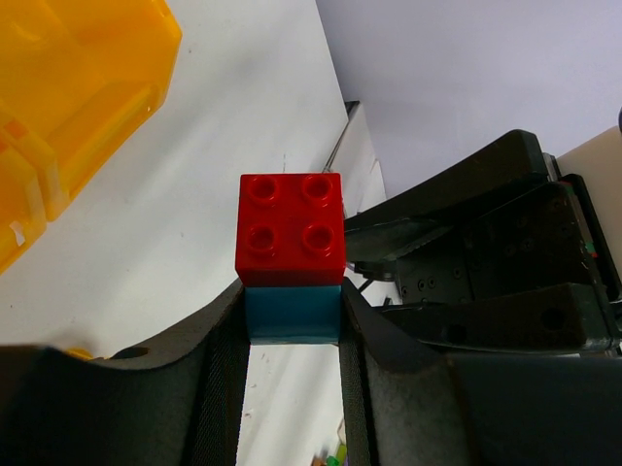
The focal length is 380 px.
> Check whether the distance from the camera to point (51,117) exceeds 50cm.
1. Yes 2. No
2
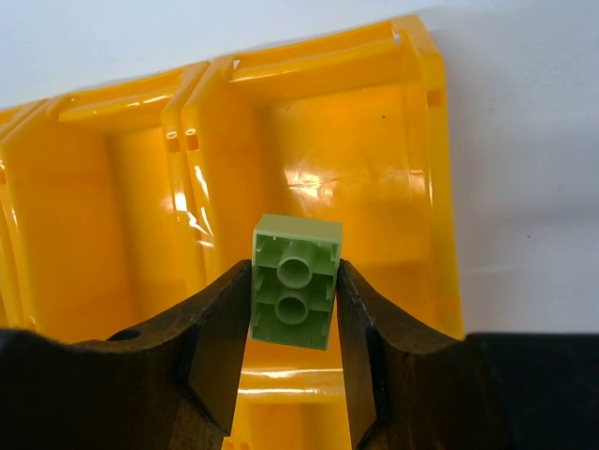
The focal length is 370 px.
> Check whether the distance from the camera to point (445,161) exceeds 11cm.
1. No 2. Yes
2
